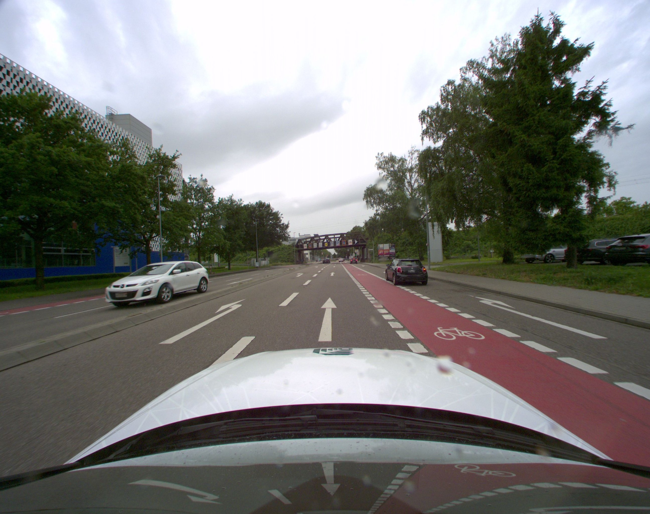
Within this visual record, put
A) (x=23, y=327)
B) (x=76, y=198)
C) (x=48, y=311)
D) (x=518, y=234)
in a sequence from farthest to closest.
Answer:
(x=76, y=198) > (x=518, y=234) > (x=48, y=311) > (x=23, y=327)

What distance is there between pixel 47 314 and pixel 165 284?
12.9 feet

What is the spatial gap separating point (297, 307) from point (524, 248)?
11.5 meters

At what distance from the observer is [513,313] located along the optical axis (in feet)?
20.8

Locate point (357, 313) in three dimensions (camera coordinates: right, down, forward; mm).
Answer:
(781, 1574, 6688)

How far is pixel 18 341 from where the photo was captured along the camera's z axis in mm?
5130

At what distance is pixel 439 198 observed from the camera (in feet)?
54.1

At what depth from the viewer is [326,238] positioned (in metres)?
75.6

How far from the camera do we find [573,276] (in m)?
9.99

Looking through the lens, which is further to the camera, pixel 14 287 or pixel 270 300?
pixel 14 287

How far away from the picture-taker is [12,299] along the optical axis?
13.1 m

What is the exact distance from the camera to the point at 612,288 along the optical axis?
7.92 m

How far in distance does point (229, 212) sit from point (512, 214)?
4296cm

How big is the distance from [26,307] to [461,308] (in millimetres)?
18722

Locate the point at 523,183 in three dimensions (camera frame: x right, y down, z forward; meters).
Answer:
(8.55, -3.13, 10.74)

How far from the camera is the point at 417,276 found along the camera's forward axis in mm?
11762

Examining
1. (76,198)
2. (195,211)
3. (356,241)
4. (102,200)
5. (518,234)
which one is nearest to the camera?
(518,234)

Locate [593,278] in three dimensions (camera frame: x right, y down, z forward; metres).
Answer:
(9.57, 0.83, 8.81)

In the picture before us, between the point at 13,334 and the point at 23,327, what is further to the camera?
the point at 23,327

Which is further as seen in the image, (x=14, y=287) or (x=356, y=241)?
(x=356, y=241)

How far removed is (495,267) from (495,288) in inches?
251

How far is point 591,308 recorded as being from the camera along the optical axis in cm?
624

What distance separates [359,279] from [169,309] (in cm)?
1112
